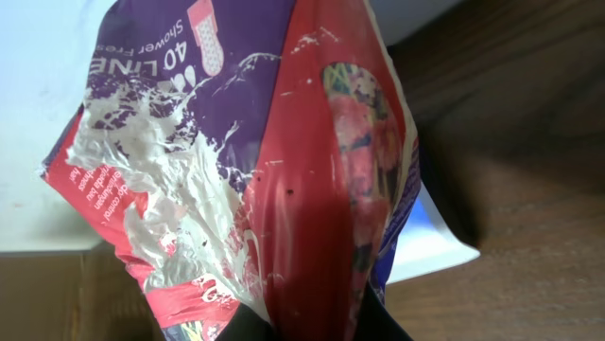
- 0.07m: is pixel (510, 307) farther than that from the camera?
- yes
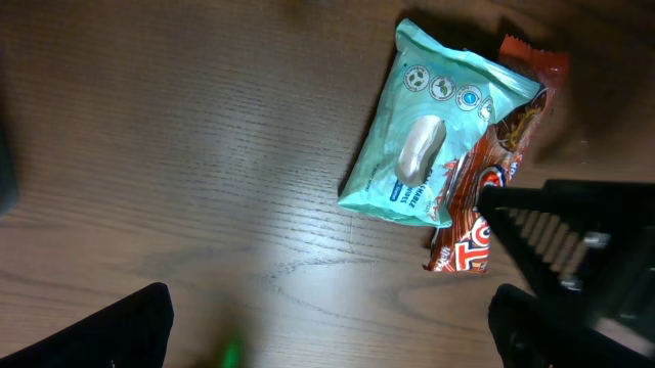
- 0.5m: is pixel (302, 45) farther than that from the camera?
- no
